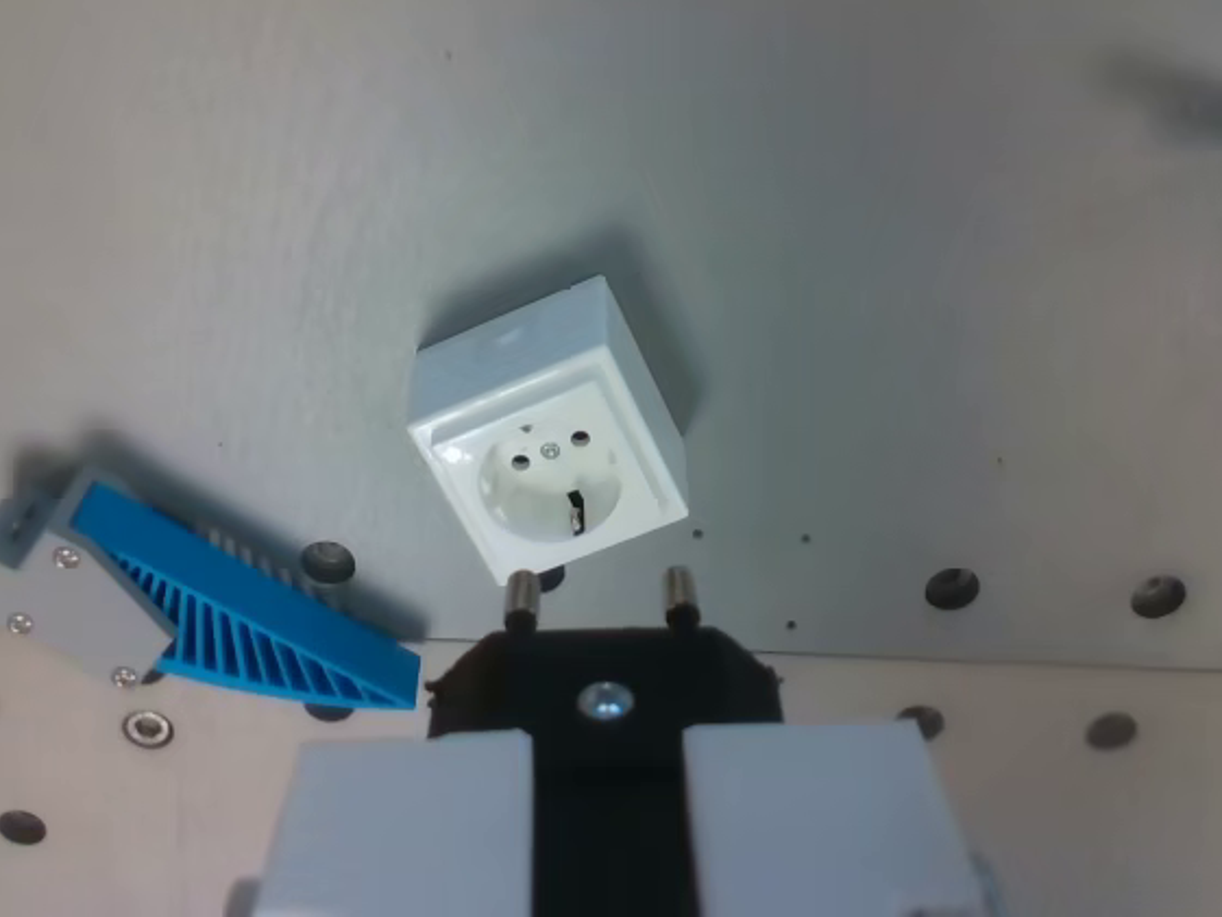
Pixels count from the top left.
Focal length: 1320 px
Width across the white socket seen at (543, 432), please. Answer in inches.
2.7 inches.
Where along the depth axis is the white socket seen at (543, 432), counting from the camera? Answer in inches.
14.8 inches.
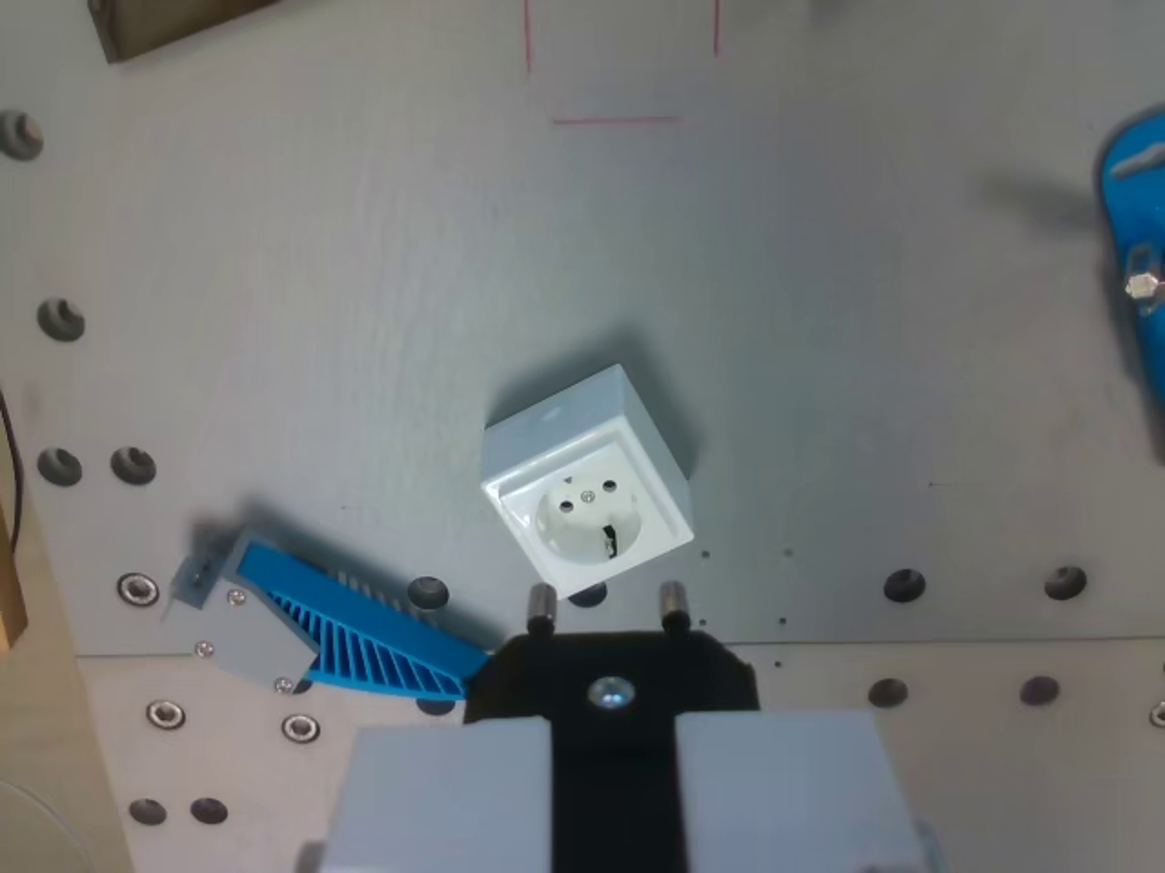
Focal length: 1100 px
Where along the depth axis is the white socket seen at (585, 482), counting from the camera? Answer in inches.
16.6 inches.
